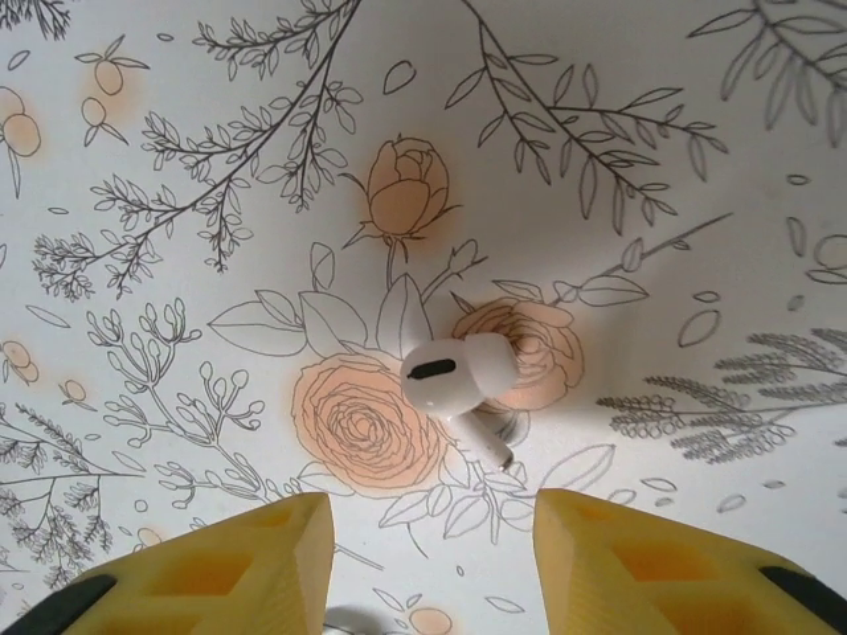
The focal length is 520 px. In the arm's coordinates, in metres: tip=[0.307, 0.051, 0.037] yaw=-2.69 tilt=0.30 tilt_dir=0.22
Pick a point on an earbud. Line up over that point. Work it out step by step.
Earbud: at (447, 376)
Spot straight below the gripper: (461, 443)
Error right in the picture ≈ -0.002 m
Error up in the picture ≈ 0.020 m
Picture right, in the arm's axes = (cos(yaw), sin(yaw)) = (cos(-2.69), sin(-2.69)) = (-0.900, -0.436)
Picture up, in the arm's axes = (-sin(yaw), cos(yaw)) = (0.436, -0.900)
Move = error right * picture right + error up * picture up = -0.002 * (-0.900, -0.436) + 0.020 * (0.436, -0.900) = (0.011, -0.017) m
Target = tip + move = (0.307, 0.051) + (0.011, -0.017) = (0.318, 0.034) m
Distance to move = sqrt(0.011^2 + (-0.017)^2) = 0.02025 m
Already lined up (within 0.02 m)? 0.02025 >= 0.02, so no
